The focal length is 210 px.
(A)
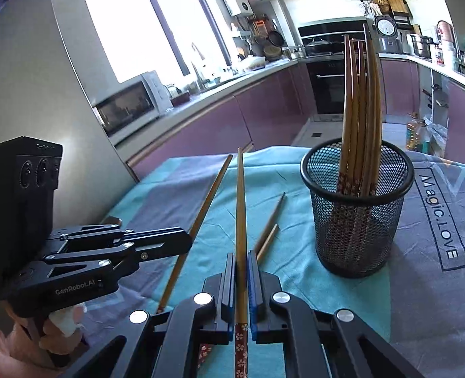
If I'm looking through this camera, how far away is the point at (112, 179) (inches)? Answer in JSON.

{"value_in": 20.7}

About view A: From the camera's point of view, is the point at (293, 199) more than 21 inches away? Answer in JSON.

{"value": false}

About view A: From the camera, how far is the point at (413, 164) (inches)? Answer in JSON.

{"value_in": 8.2}

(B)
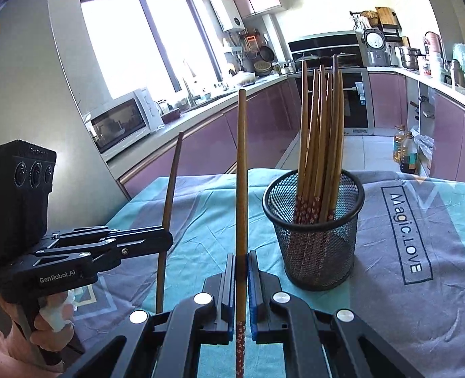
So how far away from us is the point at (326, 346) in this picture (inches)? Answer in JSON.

{"value_in": 2.1}

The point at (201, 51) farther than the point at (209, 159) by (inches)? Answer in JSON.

{"value_in": 34.2}

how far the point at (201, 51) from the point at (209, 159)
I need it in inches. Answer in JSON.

{"value_in": 65.6}

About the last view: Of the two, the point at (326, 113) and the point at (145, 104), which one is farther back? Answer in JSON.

{"value": "point at (145, 104)"}

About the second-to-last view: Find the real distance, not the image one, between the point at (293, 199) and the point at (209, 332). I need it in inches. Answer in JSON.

{"value_in": 8.4}

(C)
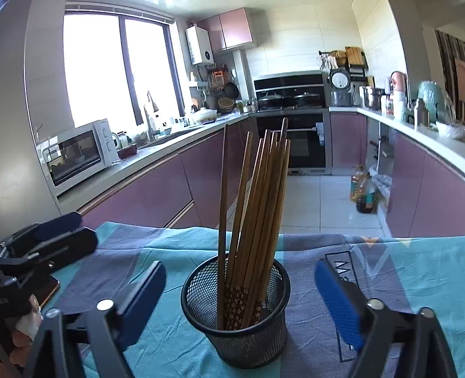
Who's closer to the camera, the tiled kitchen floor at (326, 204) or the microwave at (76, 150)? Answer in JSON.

{"value": "microwave"}

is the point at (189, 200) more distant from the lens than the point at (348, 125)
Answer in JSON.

{"value": false}

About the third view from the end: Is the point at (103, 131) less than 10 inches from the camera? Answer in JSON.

{"value": false}

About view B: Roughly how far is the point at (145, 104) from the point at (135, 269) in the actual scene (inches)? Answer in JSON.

{"value_in": 34.9}

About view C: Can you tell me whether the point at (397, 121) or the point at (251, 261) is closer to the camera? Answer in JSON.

{"value": "point at (251, 261)"}

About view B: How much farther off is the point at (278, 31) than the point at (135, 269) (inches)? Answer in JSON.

{"value_in": 71.0}

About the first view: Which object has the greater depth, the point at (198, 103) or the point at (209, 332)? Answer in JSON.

{"value": "point at (198, 103)"}

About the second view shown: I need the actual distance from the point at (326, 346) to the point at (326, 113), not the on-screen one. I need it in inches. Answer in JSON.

{"value_in": 7.4}

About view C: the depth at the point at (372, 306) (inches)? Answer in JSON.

{"value_in": 2.3}

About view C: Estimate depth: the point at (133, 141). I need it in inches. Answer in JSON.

{"value_in": 56.3}

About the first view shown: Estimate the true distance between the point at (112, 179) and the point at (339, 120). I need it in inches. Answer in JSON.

{"value_in": 91.5}

